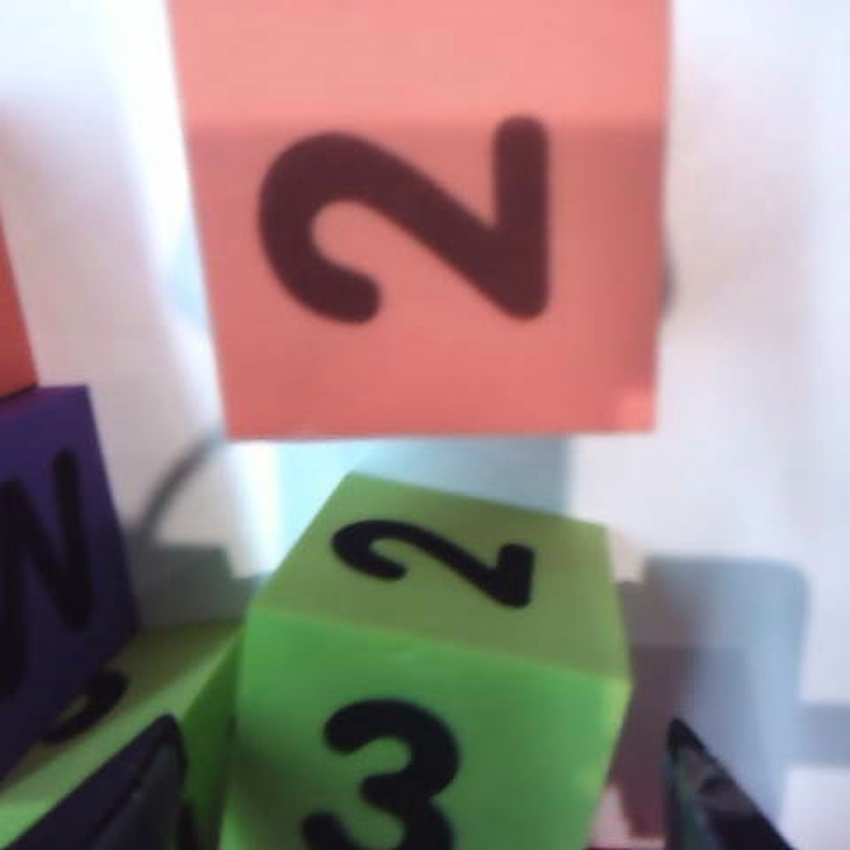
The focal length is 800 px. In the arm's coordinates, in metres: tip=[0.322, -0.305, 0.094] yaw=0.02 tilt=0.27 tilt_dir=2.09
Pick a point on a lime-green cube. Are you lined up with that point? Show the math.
Lime-green cube: pixel (429, 680)
Where the gripper would land: (433, 706)
Gap right in the picture ≈ -0.001 m
Gap up in the picture ≈ 0.003 m
Picture right, in the arm's axes = (cos(yaw), sin(yaw)) = (cos(0.02), sin(0.02)) = (1.000, 0.020)
Picture up, in the arm's axes = (-sin(yaw), cos(yaw)) = (-0.020, 1.000)
Move = gap right · picture right + gap up · picture up = -0.001 · (1.000, 0.020) + 0.003 · (-0.020, 1.000) = (-0.001, 0.003) m
New position = tip + move = (0.322, -0.305) + (-0.001, 0.003) = (0.321, -0.302) m
Length of the move = √((-0.001)² + 0.003²) = 0.003 m
Lined up (within 0.02 m)? 0.003 < 0.02, so yes
